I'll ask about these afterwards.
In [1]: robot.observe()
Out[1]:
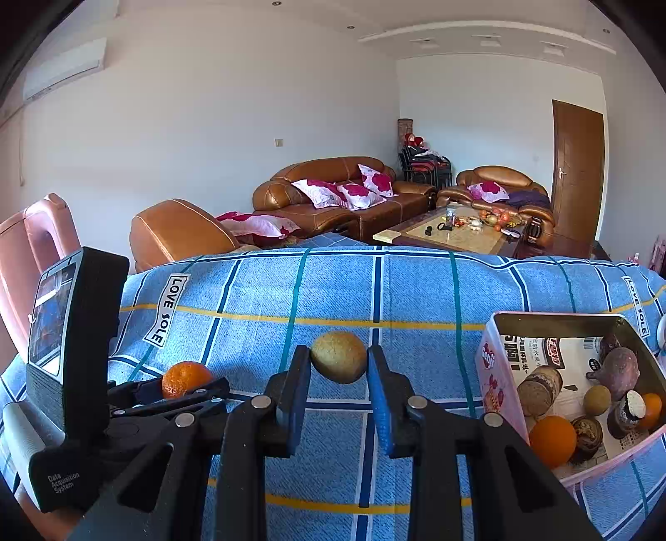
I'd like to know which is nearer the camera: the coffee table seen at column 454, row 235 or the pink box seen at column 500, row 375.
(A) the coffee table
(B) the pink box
B
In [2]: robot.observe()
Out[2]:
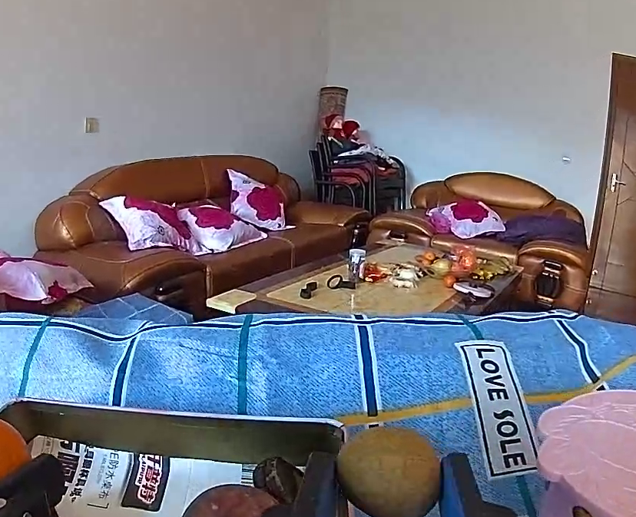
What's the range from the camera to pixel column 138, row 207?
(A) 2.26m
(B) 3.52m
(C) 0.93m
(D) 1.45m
A
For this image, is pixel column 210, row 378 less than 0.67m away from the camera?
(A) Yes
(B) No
A
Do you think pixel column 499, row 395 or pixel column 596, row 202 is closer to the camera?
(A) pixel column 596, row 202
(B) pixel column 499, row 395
B
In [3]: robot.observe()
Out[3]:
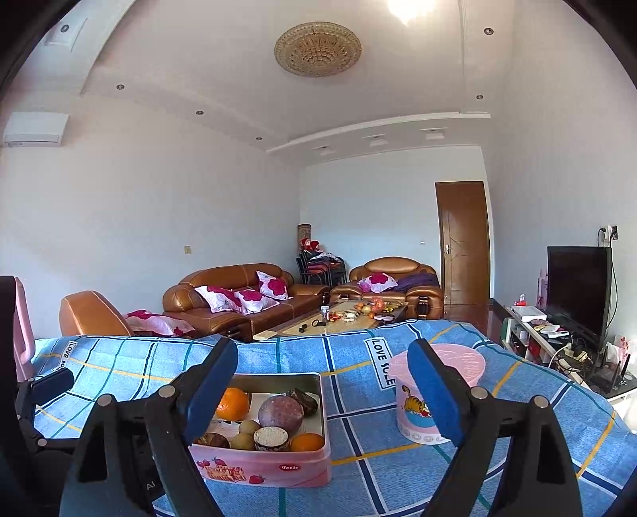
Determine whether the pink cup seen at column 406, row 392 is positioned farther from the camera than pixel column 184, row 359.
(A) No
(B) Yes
A
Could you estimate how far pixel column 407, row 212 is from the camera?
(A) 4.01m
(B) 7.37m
A
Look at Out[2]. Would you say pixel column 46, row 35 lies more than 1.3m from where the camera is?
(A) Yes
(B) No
A
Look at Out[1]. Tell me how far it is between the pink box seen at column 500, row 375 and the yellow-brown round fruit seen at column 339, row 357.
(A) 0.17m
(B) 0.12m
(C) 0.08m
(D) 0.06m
B
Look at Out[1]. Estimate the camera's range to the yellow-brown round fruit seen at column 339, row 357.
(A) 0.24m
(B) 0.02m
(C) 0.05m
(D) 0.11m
D
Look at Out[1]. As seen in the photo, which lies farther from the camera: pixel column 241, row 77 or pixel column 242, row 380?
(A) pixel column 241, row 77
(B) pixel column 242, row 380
A
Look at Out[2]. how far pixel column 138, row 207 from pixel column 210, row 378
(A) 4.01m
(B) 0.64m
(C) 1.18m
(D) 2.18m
D
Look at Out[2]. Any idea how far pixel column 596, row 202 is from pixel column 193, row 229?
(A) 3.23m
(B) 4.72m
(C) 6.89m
A
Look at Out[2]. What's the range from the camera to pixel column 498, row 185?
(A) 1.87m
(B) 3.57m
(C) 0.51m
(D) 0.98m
B
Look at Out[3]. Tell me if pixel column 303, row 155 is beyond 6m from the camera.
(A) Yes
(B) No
B
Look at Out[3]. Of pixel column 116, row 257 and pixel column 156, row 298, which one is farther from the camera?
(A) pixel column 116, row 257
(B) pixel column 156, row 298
B
